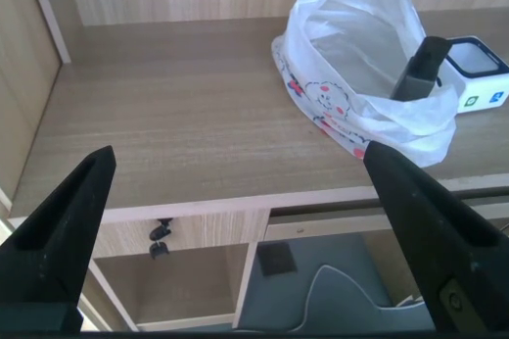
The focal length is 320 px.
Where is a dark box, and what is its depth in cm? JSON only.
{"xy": [419, 70], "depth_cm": 36.6}
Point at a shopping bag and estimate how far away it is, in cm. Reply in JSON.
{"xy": [326, 94], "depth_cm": 40.1}
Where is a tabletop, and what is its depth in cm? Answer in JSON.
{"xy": [189, 123], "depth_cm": 44.8}
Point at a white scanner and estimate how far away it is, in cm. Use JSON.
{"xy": [483, 70], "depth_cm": 44.7}
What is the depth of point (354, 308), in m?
0.965
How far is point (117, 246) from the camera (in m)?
0.449
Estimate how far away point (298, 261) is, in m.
1.050
